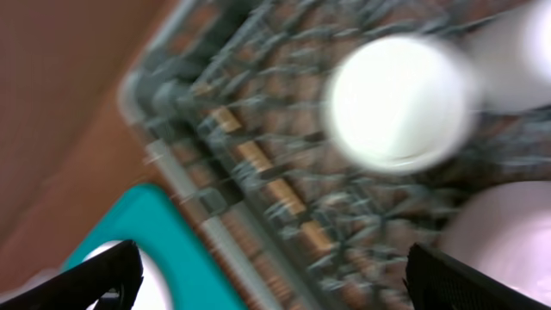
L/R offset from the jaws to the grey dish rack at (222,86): 6.4 cm left.
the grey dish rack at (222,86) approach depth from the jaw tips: 27.6 cm.
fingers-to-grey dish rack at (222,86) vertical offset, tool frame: 0.3 cm up.
